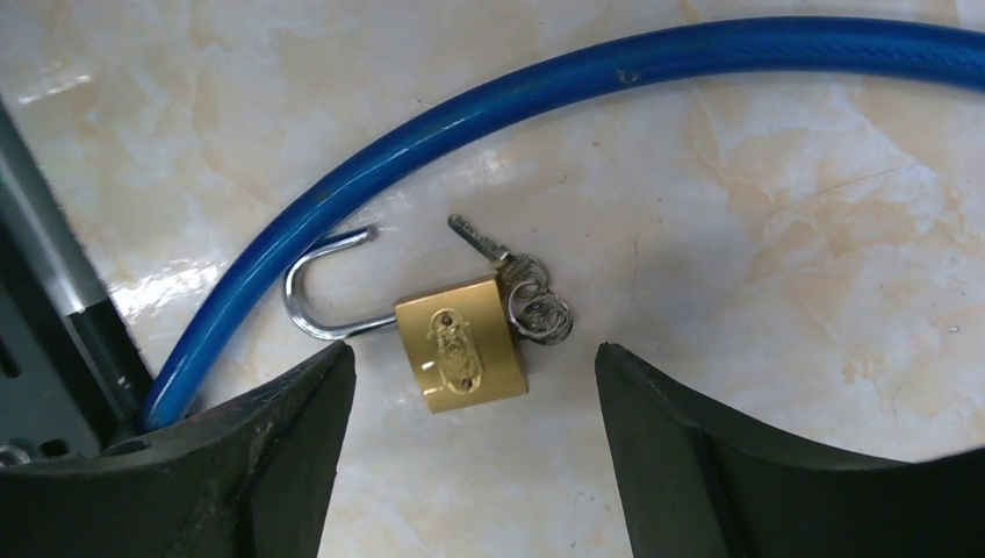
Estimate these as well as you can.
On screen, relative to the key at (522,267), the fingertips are lower.
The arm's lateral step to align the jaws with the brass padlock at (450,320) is 8 mm to the left.
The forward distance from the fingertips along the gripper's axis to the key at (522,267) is 17 mm.
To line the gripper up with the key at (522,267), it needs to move 12 mm to the right.
